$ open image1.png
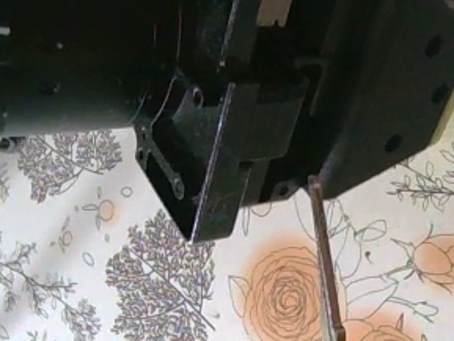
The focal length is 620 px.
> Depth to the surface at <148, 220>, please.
~10.3 inches
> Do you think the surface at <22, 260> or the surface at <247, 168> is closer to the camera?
The surface at <247, 168>
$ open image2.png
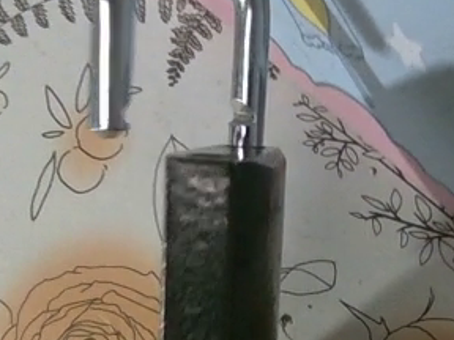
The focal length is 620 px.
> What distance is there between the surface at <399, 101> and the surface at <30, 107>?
~2.8 inches
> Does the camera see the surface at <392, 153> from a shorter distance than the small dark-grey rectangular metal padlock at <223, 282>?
No
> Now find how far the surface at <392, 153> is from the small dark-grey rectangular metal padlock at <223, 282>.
~2.0 inches
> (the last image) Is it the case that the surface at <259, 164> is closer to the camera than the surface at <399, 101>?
Yes
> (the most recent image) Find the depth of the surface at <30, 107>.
~4.8 inches
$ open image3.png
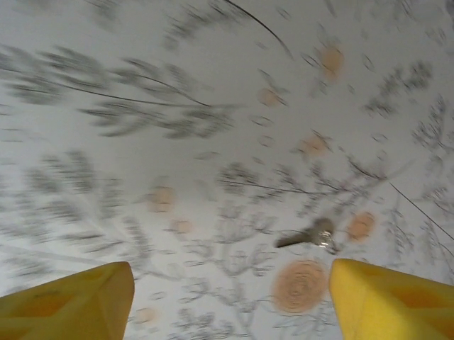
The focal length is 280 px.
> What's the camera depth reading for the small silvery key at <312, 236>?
~6.7 inches
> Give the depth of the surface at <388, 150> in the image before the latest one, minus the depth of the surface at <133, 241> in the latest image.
-1.3 inches
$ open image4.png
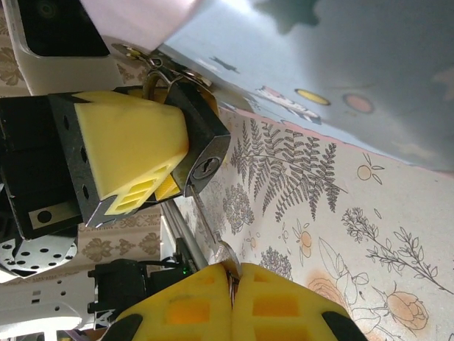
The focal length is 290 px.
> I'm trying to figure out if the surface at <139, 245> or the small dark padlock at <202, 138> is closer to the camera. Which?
The small dark padlock at <202, 138>
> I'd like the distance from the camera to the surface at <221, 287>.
~2.9 inches
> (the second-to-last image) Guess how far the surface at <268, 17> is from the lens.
~5.3 inches
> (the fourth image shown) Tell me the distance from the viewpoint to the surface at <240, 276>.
~3.2 inches
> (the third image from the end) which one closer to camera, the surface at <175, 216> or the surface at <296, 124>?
The surface at <175, 216>
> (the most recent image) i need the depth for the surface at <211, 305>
~2.7 inches
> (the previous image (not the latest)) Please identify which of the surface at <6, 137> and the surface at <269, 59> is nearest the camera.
The surface at <6, 137>
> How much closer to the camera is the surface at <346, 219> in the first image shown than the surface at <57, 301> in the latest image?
6.1 inches
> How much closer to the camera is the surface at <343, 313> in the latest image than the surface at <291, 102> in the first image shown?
2.2 inches
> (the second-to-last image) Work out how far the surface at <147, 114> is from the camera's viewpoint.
~5.1 inches
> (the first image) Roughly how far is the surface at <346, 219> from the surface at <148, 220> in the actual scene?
~3.6 inches
